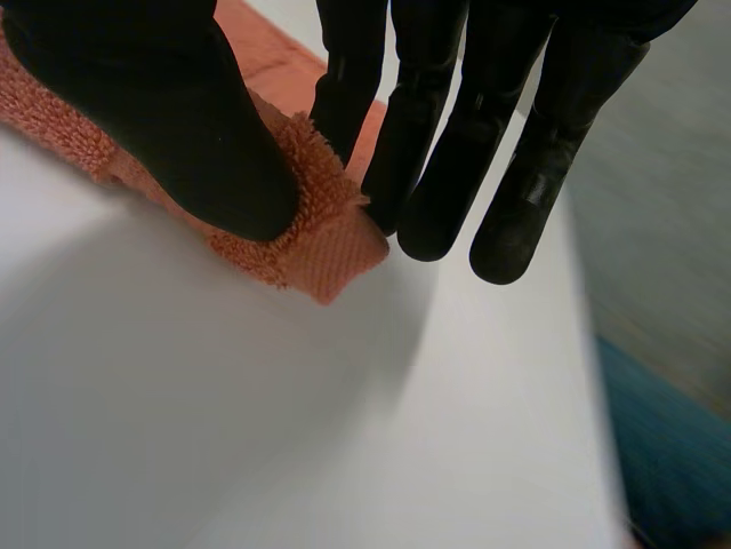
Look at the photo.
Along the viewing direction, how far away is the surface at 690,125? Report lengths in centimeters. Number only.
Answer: 55
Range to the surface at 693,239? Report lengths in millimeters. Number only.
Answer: 616
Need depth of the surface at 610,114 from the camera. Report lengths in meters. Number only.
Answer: 0.57
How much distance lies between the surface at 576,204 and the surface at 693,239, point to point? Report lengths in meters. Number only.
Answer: 0.16
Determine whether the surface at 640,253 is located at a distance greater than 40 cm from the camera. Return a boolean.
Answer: true
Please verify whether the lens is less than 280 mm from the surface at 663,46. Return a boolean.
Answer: false
